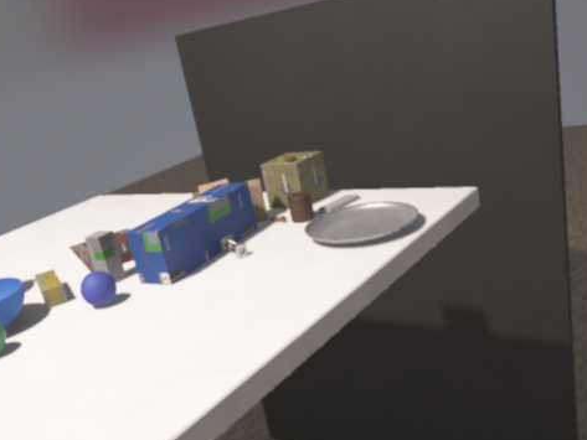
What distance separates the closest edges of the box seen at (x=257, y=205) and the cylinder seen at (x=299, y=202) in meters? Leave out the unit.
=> 0.044
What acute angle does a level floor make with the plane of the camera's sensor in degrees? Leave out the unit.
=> 74
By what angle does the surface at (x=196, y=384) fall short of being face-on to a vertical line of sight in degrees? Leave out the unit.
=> 0
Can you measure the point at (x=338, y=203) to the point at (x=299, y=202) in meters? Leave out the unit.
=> 0.071
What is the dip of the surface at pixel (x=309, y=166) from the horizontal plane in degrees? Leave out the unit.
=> 89
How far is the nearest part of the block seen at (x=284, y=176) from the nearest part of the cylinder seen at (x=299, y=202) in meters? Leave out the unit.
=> 0.039
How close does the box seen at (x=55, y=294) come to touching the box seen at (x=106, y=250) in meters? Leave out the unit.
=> 0.046
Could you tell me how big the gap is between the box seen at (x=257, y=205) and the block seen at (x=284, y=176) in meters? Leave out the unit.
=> 0.026
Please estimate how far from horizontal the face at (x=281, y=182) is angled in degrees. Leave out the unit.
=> 90
